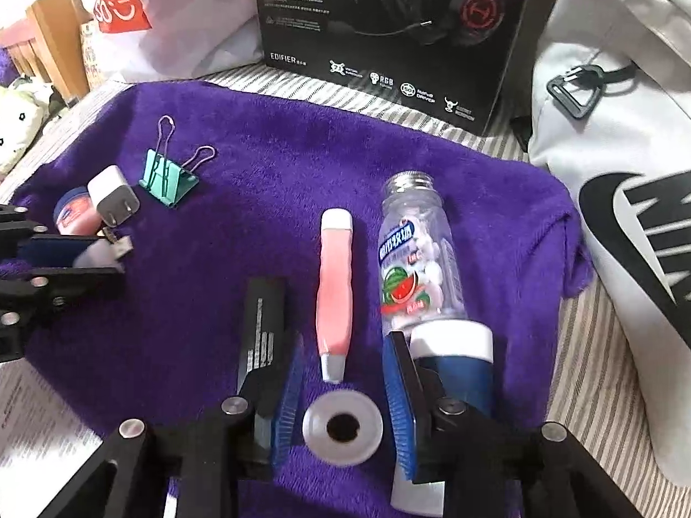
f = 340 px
In this image, which is closer: the pink pen-shaped tube at 334,290 or the white tape roll at 343,426?
Answer: The white tape roll
Estimate depth: the blue-and-white container at 452,360. Round it. Don't use digits.
Answer: Five inches
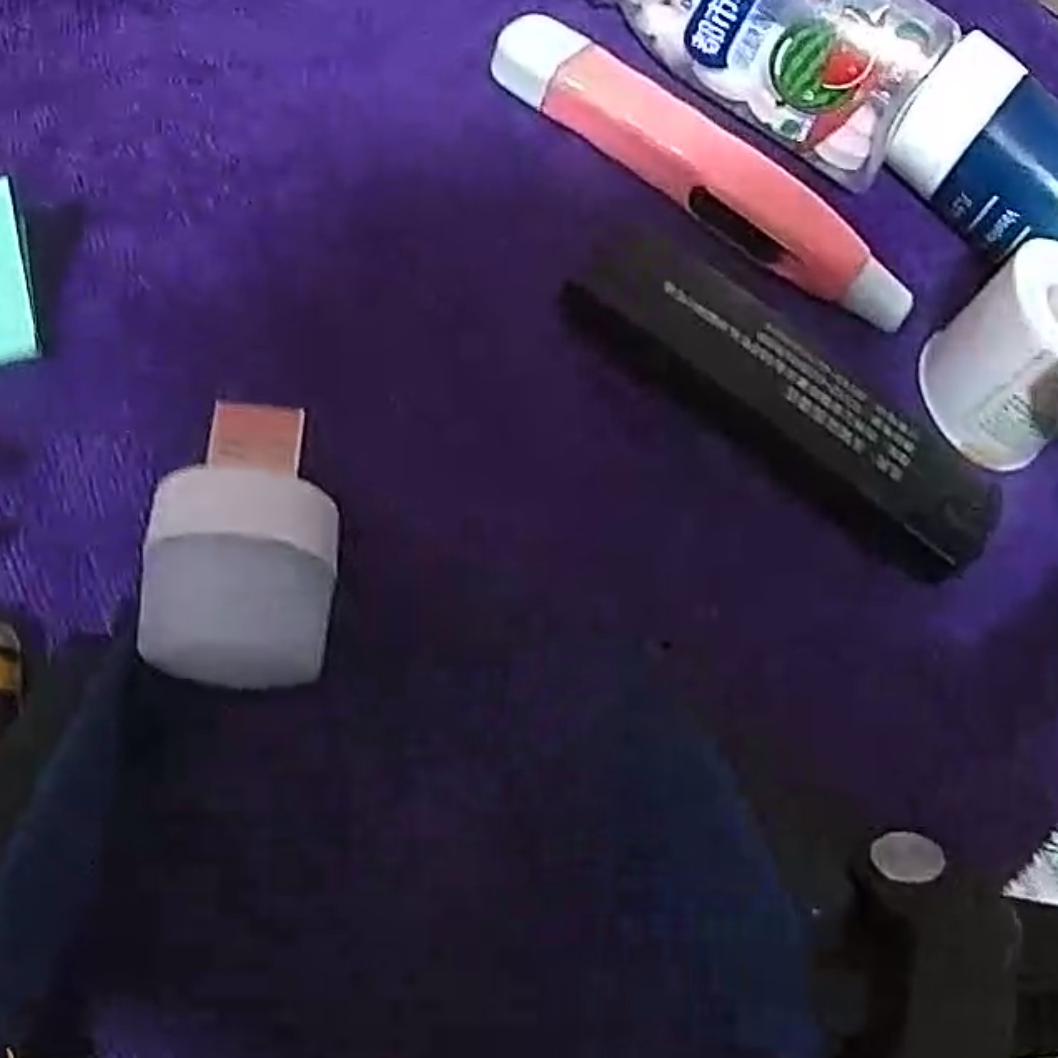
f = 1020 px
In this image, which is closer: the purple towel at 405,40 or the grey USB plug at 237,563?
Answer: The grey USB plug
